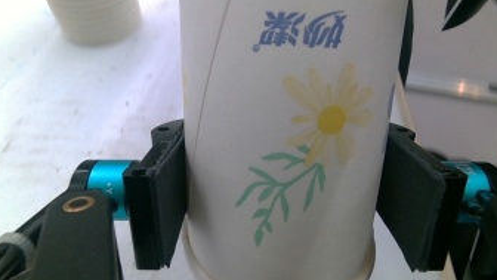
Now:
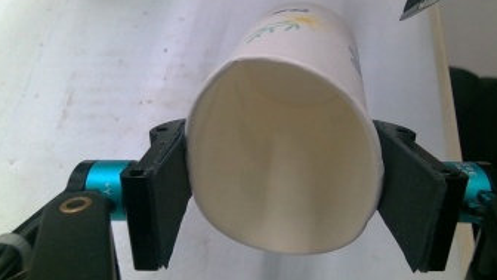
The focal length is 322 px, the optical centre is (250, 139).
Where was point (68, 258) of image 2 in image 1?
on the gripper
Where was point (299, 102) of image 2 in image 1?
hidden
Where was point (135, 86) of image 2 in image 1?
[86, 136]
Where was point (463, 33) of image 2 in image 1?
[424, 128]
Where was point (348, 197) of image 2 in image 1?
[316, 243]
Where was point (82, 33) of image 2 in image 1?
[40, 82]
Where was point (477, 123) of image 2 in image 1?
hidden
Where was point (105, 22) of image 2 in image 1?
[68, 74]
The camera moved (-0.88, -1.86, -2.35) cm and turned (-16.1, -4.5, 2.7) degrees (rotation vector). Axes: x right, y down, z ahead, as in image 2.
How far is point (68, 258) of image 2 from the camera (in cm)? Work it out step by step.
In image 1: it moves with the camera, so can't triangulate
Depth ≈ 5.6 cm
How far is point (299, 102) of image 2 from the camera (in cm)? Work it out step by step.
In image 1: hidden, so can't triangulate
Depth ≈ 14.1 cm
